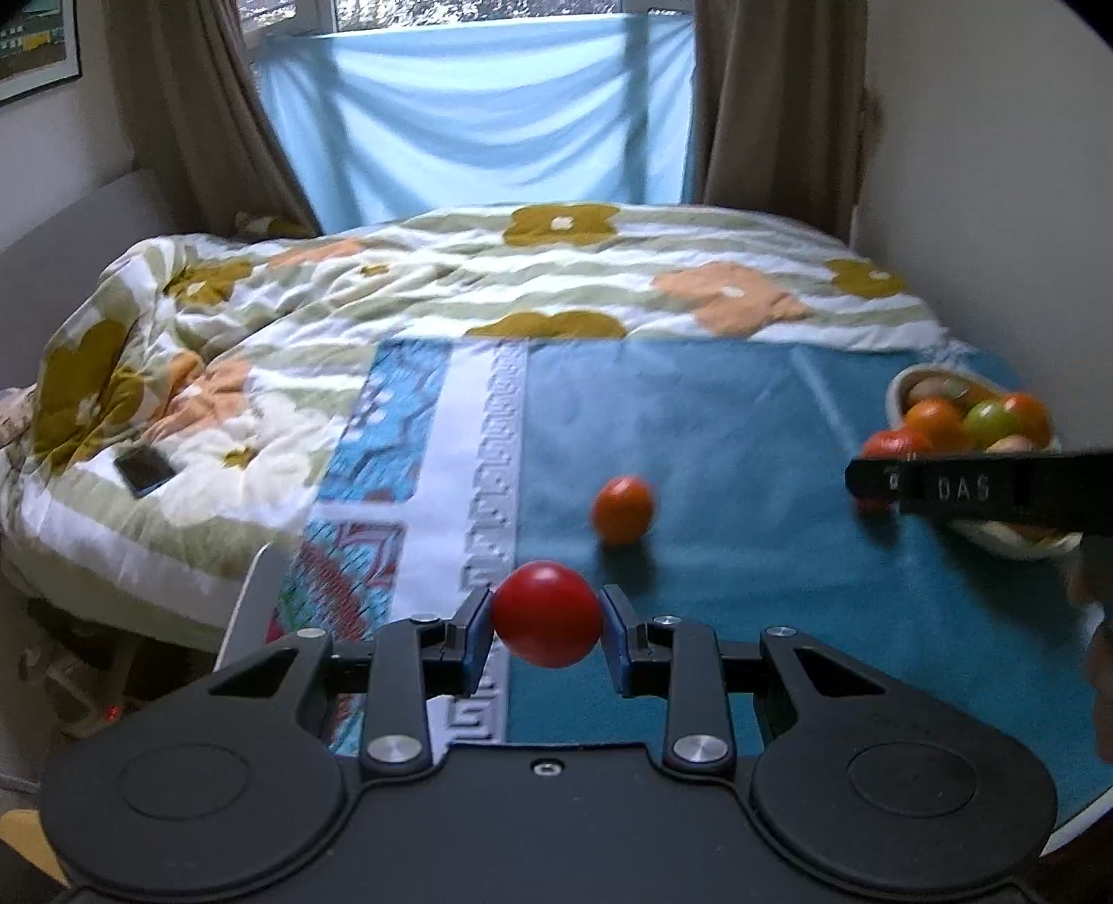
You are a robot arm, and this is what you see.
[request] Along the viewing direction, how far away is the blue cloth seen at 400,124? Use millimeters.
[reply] 1236 millimeters
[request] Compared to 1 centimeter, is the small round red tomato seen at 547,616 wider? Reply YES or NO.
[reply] YES
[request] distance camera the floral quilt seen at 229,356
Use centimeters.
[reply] 82.4 centimeters
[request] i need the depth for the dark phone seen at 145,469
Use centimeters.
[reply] 61.4 centimeters
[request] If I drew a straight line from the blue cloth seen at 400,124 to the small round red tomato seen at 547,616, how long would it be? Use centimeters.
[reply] 162.3 centimeters
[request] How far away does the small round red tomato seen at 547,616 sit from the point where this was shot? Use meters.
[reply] 0.133 meters
